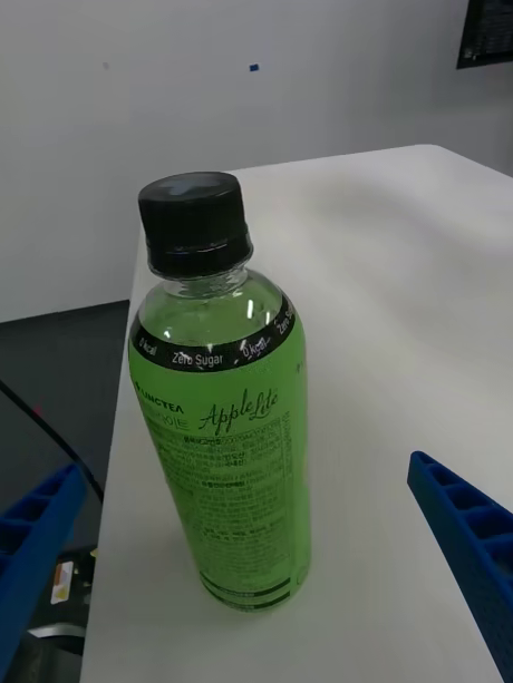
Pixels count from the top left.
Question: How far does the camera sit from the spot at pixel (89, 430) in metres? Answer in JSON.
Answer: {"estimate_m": 1.326}

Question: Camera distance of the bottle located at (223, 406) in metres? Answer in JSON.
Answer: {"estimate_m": 0.132}

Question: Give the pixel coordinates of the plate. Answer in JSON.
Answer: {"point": null}

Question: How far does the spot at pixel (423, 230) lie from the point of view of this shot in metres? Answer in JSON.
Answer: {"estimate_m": 0.576}

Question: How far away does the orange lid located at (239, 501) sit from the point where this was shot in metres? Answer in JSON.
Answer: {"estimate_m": null}

